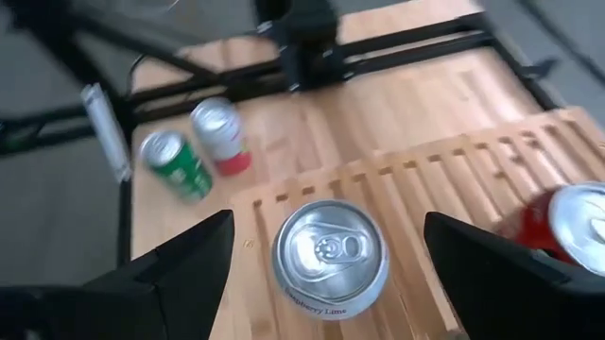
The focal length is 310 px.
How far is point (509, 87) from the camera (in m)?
0.570
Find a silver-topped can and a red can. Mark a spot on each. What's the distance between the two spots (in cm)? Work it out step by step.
Silver-topped can: pixel (329, 254), depth ≈ 16.2 cm
Red can: pixel (567, 222), depth ≈ 15.9 cm
Difference in the image plane ≈ 12.6 cm
Depth difference = 16.2 − 15.9 = 0.3 cm
Straight-line distance = √(difference in the image plane² + depth difference²) = √(12.6² + 0.3²) = 12.6 cm
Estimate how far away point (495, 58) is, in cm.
60.6
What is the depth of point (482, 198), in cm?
29.7
